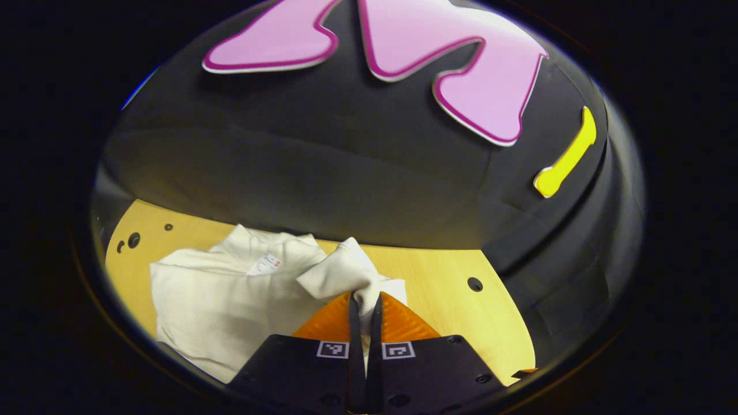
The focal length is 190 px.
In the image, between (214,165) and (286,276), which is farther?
(286,276)

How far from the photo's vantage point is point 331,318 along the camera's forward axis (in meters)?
0.094

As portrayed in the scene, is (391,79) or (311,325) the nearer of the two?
(311,325)

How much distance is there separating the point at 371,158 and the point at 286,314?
0.888 ft

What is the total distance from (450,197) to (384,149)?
0.447ft

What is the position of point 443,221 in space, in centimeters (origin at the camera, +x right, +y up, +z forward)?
(13.5, -1.9, 31.1)

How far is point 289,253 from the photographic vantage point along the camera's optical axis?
311 millimetres

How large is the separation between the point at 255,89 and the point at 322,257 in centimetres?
31.7

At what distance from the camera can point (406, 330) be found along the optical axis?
3.13 inches

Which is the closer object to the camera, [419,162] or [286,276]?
[419,162]

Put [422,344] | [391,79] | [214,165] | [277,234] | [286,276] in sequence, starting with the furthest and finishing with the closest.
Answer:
1. [277,234]
2. [286,276]
3. [214,165]
4. [391,79]
5. [422,344]

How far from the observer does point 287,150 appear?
0.536 feet

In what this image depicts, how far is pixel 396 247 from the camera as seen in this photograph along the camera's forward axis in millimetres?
429

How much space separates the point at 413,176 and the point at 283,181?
0.505 ft

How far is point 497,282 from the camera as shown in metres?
0.414

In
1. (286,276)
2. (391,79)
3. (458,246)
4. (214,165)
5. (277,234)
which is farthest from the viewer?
(458,246)

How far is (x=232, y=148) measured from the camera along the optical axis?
0.147 meters

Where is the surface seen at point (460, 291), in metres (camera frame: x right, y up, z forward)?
(0.220, -0.212, 0.360)

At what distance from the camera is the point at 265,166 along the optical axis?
6.99 inches

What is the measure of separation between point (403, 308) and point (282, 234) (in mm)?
303

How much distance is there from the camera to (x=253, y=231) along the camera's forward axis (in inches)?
12.77

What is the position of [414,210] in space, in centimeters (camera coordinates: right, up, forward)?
(7.1, 0.3, 27.2)

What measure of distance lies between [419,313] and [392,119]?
0.352 m
